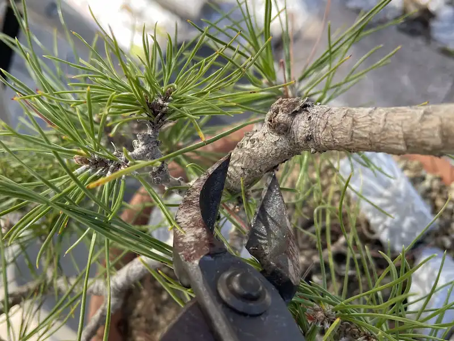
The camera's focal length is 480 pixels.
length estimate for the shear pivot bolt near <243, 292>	1.4 centimeters
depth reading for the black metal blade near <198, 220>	12.5 centimeters
